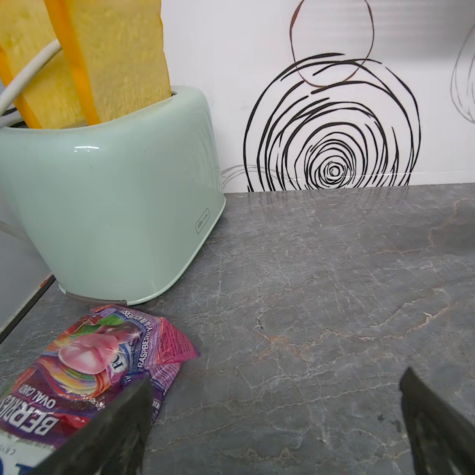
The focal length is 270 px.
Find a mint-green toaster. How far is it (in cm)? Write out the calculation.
Position in the image: (114, 192)
Opposite edges: (94, 125), (136, 303)
Size in the image = sqrt((136 - 94)**2 + (303 - 125)**2) = 183 px
Real size ~ 15.0 cm
Depth = focal length * real size / size in the image = 270 * 15.0 / 183 = 22.1 cm
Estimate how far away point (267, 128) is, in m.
0.451
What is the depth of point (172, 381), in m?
0.217
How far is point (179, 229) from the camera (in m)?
0.280
